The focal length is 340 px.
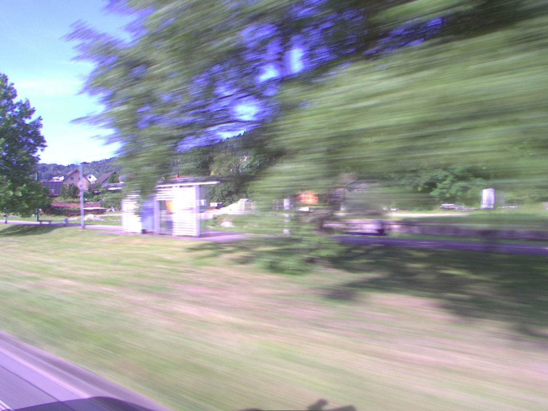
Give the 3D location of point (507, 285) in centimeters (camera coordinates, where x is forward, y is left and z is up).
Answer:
(727, -518, -169)

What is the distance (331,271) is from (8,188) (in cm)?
2624

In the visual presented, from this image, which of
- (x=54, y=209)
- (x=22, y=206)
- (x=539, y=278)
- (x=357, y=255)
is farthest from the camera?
(x=54, y=209)

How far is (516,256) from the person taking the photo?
9812 millimetres

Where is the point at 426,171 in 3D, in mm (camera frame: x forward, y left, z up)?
(2655, -1223, 258)

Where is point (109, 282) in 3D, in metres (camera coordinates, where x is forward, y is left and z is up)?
(7.47, 3.61, -1.62)

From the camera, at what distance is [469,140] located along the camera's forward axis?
2.26 meters

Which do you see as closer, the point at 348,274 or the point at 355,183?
the point at 355,183

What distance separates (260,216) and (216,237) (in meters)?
12.2

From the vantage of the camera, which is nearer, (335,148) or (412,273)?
(335,148)

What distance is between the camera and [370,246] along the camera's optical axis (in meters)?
12.3

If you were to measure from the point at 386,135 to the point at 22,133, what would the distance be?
30.0 meters

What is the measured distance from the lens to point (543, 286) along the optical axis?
23.3ft

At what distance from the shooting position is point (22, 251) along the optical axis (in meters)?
14.1

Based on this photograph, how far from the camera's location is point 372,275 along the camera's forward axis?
8363 mm

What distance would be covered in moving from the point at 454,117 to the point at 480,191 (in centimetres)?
90

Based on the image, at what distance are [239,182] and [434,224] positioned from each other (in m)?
15.1

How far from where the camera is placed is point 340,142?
3.34 m

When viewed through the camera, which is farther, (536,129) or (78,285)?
(78,285)

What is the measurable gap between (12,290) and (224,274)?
13.5ft

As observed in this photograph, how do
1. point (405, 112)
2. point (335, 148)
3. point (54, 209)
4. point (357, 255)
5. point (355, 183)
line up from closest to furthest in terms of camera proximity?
1. point (405, 112)
2. point (355, 183)
3. point (335, 148)
4. point (357, 255)
5. point (54, 209)

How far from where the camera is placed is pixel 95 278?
7794mm

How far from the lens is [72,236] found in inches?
881
